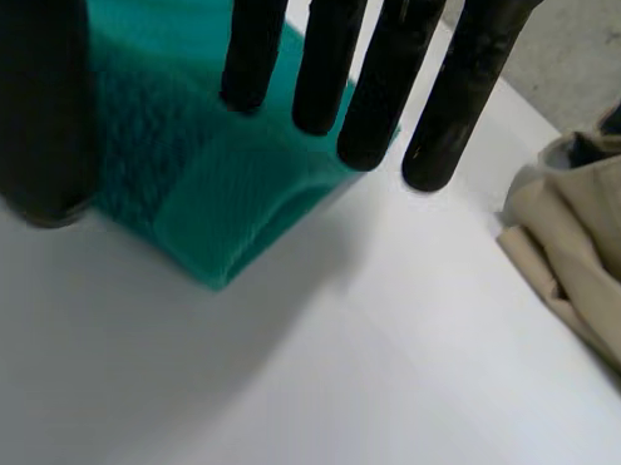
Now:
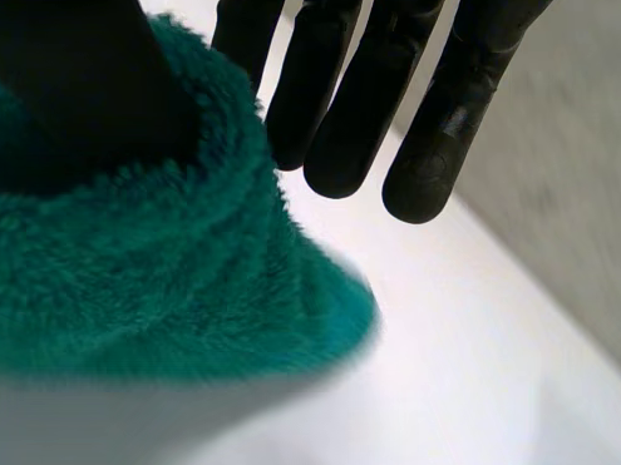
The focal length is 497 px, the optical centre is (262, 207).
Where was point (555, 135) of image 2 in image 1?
out of view
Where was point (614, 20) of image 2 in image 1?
out of view
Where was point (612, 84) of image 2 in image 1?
out of view
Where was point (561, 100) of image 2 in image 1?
out of view
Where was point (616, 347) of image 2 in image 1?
[523, 78]
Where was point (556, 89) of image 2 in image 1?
out of view
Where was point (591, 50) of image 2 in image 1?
out of view
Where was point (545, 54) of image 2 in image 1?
out of view
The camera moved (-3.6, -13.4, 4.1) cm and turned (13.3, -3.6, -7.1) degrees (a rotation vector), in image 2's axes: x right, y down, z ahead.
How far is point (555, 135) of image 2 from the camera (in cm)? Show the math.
Same point in image 1: out of view, so can't triangulate
Estimated depth: about 56.5 cm
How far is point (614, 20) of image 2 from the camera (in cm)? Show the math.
Same point in image 1: out of view, so can't triangulate
Estimated depth: about 52.3 cm
